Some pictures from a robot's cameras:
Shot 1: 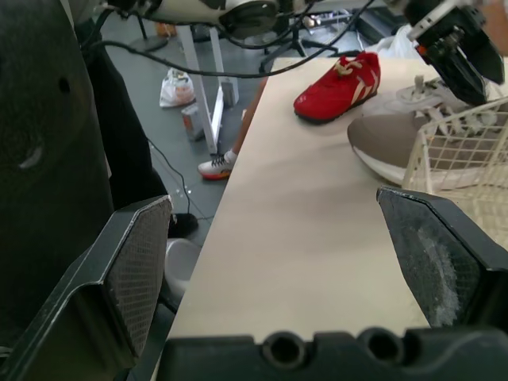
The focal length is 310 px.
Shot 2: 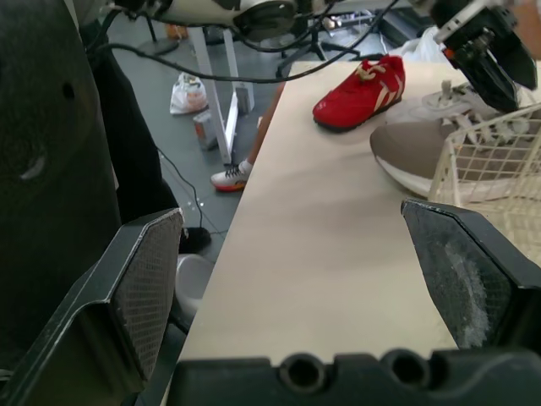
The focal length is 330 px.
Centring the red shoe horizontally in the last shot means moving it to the left.
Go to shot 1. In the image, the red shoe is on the right.
